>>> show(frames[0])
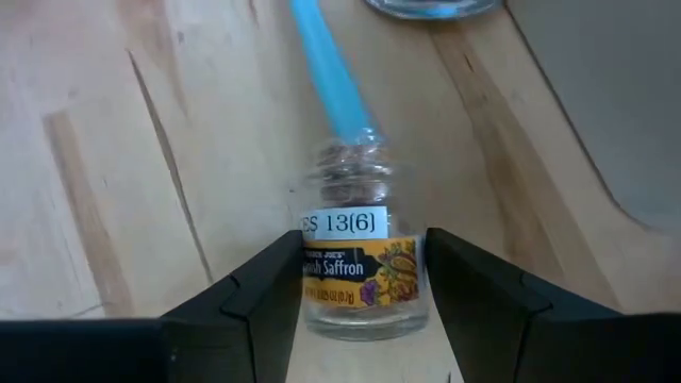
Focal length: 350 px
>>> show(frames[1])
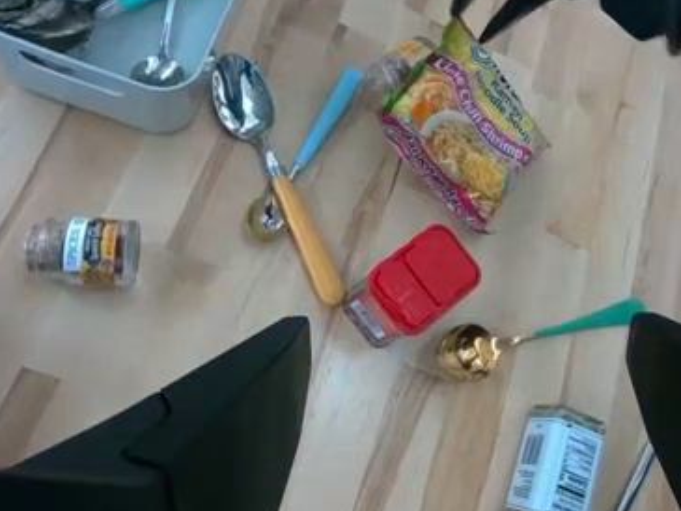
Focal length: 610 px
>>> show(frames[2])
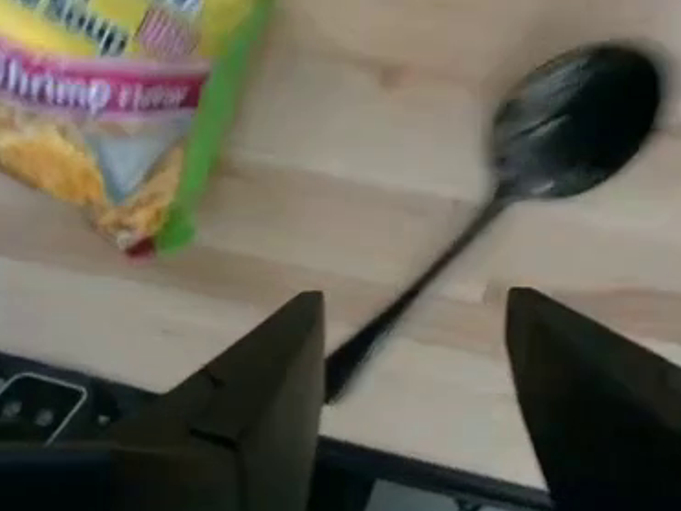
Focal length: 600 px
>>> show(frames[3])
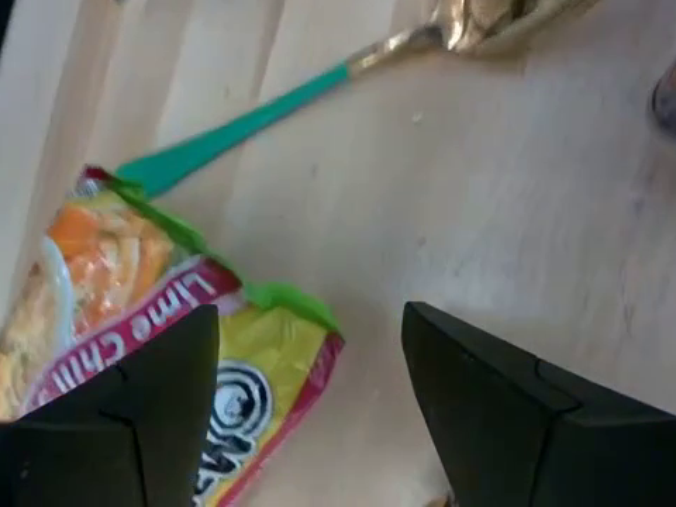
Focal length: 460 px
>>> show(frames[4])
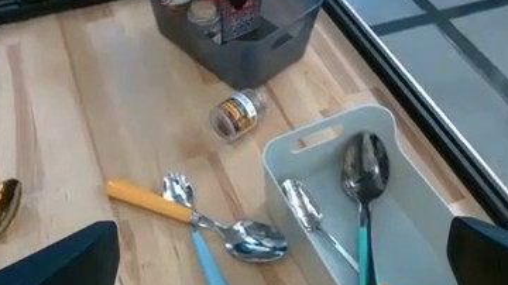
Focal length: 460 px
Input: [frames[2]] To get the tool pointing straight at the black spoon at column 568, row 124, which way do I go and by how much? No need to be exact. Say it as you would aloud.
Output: Two inches right and one inch up.
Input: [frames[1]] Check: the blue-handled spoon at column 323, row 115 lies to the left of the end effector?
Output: Yes.
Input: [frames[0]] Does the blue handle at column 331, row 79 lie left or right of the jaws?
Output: Left.
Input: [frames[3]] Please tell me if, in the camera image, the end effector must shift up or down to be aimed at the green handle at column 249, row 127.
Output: Up.
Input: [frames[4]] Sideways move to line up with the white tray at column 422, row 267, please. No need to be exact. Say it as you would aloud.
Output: Six inches right.
